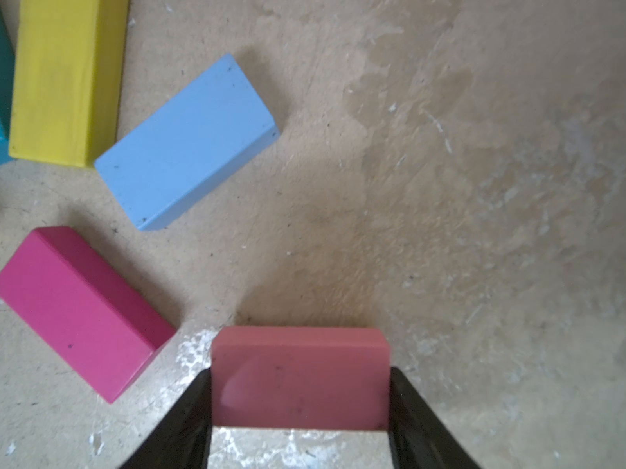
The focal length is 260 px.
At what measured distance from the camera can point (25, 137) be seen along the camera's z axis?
0.09m

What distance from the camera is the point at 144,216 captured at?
9.0 cm

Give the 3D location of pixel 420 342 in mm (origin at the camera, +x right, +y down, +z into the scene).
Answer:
(43, 41, 110)

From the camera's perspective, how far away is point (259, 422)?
86 mm

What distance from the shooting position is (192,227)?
105mm

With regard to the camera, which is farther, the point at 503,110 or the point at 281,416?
the point at 503,110

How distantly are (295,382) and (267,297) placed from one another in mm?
33

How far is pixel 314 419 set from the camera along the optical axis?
0.09m

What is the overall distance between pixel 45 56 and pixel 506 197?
0.585ft

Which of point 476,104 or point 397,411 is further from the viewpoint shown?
point 476,104

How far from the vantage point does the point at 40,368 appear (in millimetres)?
104

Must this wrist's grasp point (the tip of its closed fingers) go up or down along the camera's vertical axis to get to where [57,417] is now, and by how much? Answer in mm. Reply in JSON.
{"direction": "down", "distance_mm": 22}

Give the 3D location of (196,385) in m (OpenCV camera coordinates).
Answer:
(-0.037, 0.045, 0.082)

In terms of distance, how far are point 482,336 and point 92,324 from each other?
14.9 centimetres

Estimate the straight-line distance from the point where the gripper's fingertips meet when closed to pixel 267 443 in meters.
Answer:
0.04

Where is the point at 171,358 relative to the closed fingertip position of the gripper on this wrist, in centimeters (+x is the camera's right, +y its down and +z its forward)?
(-5.3, -0.3, 1.0)

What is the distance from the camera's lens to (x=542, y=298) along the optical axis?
0.11m

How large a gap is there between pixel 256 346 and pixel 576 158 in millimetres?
137

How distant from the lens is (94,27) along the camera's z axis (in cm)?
8.8

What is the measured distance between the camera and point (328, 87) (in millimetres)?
104

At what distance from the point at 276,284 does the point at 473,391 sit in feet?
0.29

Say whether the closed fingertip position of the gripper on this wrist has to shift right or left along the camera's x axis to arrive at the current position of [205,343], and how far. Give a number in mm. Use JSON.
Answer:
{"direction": "left", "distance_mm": 39}

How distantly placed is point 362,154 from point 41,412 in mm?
168

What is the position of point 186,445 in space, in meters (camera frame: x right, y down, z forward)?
(-0.035, 0.054, 0.070)

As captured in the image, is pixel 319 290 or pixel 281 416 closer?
pixel 281 416
